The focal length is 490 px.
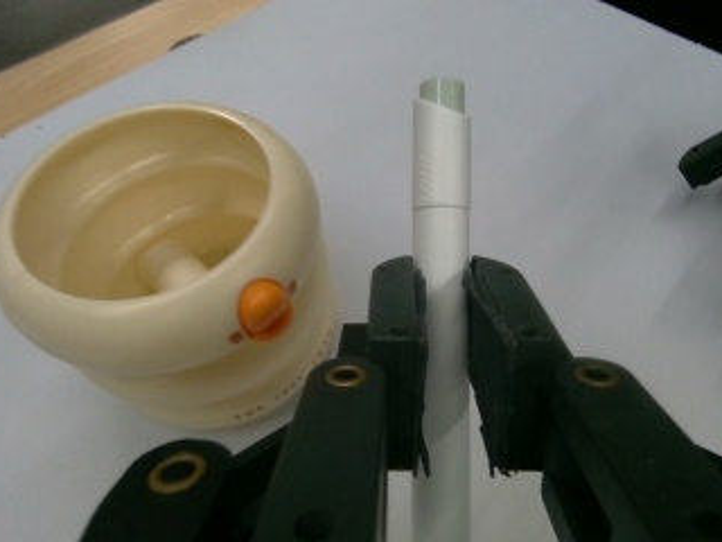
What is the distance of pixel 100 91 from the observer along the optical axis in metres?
0.334

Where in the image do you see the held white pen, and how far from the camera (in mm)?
(441, 213), 96 mm

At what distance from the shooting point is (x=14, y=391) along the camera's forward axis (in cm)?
22.7

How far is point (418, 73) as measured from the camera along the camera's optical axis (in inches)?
13.41

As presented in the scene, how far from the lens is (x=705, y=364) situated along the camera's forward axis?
0.222 meters

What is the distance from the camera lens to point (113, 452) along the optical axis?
0.694 ft

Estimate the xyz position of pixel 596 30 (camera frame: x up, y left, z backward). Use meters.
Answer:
(0.187, -0.183, -0.366)

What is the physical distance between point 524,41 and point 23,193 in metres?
0.338

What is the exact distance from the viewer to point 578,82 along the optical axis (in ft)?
1.095

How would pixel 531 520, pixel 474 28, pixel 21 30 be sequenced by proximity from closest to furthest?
pixel 531 520 → pixel 474 28 → pixel 21 30

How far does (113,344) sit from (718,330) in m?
0.263

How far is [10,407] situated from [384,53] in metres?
0.307

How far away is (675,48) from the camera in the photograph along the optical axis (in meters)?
0.354

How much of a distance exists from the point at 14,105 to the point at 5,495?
280mm

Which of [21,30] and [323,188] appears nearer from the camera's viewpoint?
[323,188]

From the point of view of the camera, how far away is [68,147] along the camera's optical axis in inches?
6.75

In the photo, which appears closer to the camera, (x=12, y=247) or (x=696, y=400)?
(x=12, y=247)

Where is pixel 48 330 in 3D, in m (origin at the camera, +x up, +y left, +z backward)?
(-0.016, 0.085, -0.139)
